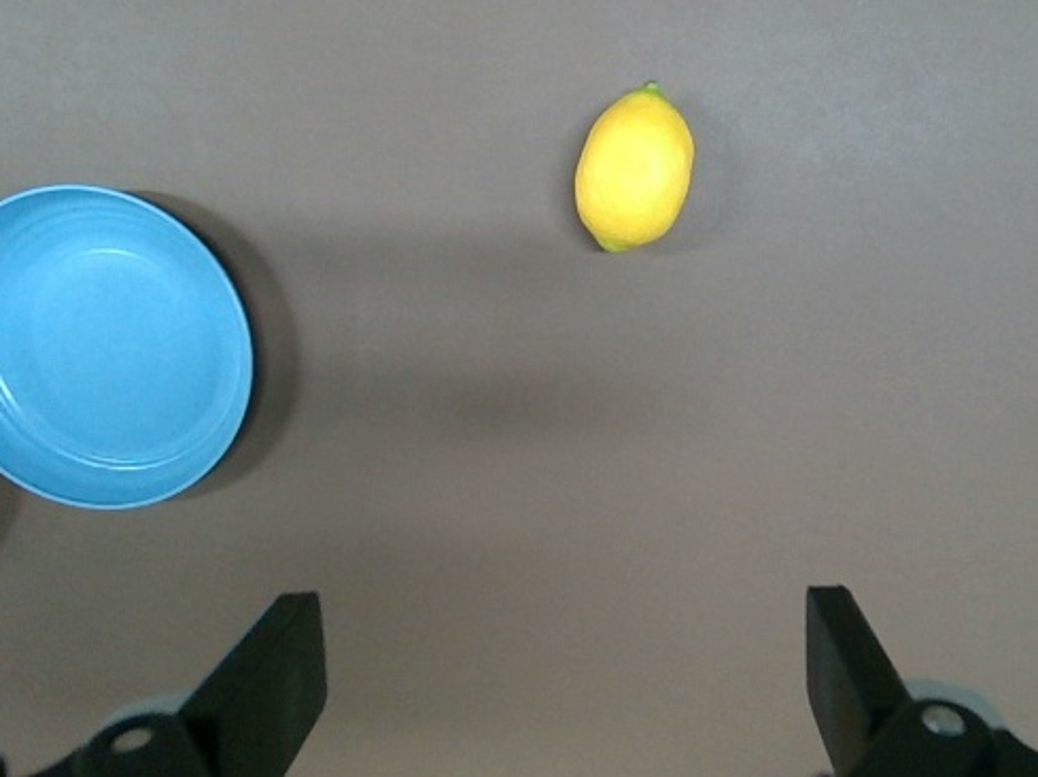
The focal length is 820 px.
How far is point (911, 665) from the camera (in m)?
0.522
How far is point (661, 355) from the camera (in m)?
0.499
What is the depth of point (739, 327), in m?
0.494
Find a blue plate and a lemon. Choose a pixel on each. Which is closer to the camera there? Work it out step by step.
Blue plate: pixel (94, 340), depth: about 50.2 cm
Lemon: pixel (631, 181), depth: about 42.8 cm
Comparison: 42.8 < 50.2
Closer: lemon
